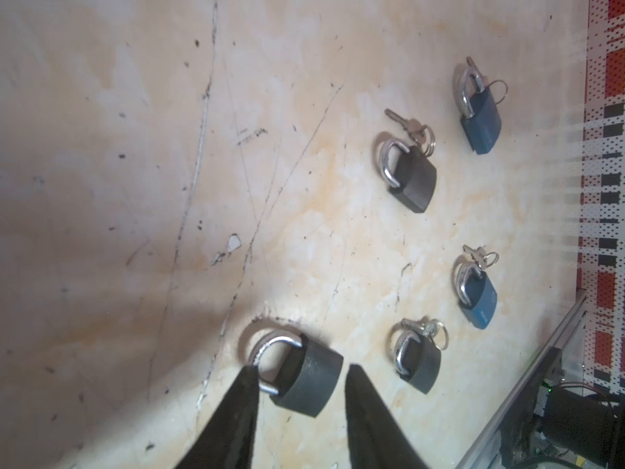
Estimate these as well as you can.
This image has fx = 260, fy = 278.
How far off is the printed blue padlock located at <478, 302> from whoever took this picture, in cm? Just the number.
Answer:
22.9
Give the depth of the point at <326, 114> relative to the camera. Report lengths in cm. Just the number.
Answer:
13.8
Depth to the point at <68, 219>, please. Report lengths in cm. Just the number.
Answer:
8.0
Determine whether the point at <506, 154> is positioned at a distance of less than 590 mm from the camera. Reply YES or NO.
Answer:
YES.
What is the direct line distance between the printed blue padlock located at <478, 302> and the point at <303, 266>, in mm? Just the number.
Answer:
176
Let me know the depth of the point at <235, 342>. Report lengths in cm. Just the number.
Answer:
11.6
